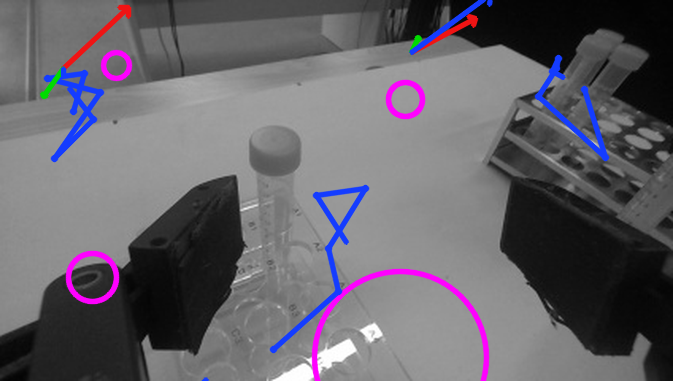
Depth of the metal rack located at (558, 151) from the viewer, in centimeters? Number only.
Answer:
29.6
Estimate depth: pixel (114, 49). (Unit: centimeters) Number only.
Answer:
186.8
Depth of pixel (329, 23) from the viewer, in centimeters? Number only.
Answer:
216.2
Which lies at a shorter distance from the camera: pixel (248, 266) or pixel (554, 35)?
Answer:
pixel (248, 266)
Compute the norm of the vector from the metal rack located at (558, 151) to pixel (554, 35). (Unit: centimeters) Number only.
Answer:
101.6
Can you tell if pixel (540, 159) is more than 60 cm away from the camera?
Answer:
Nope.
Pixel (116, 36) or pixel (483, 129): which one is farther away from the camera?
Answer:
pixel (116, 36)
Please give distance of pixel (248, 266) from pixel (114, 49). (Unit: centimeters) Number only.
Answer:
222.3
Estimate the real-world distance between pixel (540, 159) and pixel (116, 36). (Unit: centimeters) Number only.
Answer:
238.6
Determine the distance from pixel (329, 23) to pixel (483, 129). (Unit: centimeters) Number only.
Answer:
203.6
